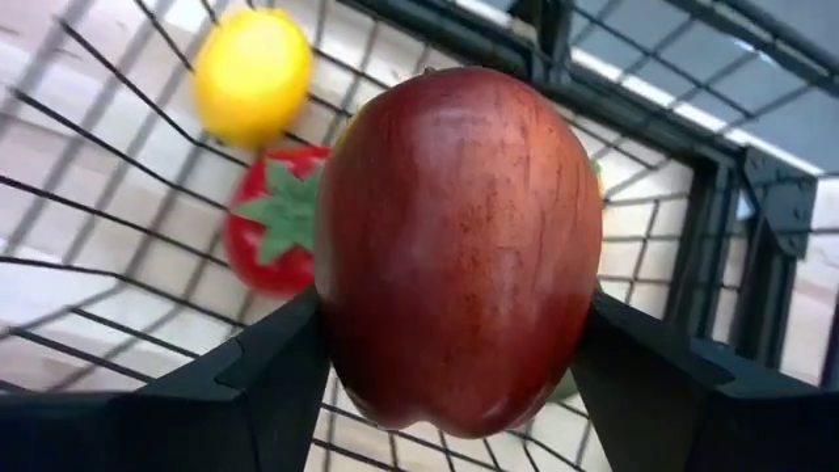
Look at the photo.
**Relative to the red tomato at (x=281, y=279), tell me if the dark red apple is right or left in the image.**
Right

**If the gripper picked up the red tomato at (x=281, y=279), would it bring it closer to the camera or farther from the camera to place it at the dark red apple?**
Closer

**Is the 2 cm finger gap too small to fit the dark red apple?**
Yes

